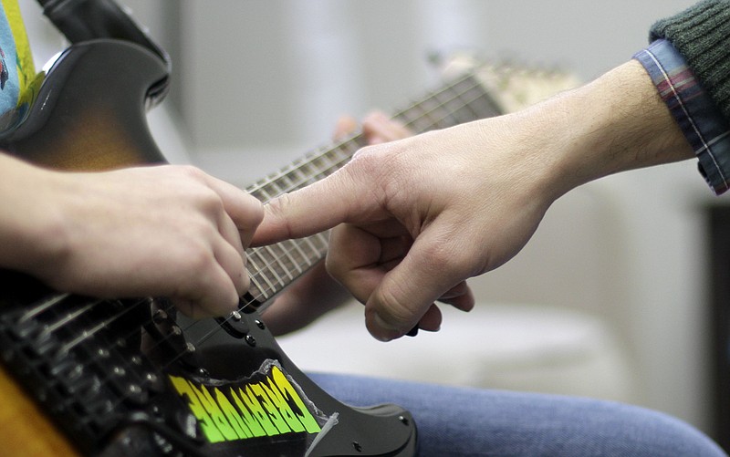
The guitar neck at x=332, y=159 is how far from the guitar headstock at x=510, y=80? Approx. 14.9 inches
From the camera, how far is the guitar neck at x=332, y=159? Approx. 36.2 inches
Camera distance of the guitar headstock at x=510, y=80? Approx. 48.5 inches
